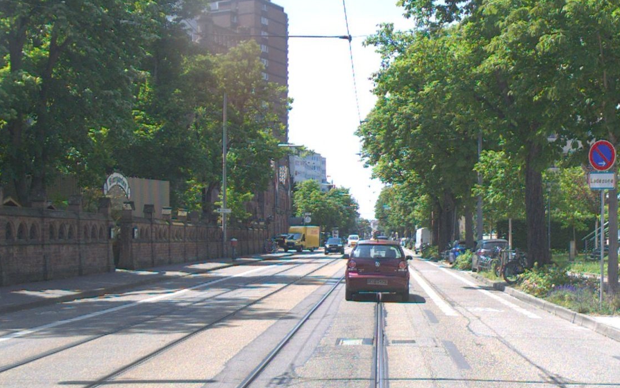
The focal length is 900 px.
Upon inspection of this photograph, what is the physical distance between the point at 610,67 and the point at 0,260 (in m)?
18.1

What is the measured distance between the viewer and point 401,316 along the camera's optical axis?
17.7 meters

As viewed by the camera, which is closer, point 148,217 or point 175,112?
point 148,217

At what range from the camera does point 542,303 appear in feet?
71.4

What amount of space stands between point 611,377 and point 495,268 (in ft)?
76.7

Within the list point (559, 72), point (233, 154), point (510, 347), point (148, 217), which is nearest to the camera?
point (510, 347)

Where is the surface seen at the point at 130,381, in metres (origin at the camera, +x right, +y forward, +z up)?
(-1.92, 9.90, -1.92)

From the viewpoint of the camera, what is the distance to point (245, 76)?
70.9m

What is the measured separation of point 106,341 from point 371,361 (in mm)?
4550

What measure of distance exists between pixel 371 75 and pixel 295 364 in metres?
20.1

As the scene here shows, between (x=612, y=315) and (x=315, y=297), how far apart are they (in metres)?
8.54

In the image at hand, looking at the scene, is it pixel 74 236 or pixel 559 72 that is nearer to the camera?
pixel 559 72

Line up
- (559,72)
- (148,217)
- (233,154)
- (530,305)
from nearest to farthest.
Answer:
(559,72) → (530,305) → (148,217) → (233,154)

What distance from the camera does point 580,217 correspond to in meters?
70.5

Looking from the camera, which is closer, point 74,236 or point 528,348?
point 528,348

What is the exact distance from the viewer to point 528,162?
1094 inches

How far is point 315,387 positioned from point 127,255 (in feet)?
108

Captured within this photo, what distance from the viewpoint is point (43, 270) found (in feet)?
100

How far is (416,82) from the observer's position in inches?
1184

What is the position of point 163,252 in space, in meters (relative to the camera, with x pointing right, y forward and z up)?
(-7.40, 46.87, -2.86)

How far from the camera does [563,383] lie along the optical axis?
9593 millimetres

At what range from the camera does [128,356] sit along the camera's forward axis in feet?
39.1

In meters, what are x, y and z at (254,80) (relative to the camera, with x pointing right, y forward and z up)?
(-4.17, 70.53, 8.26)
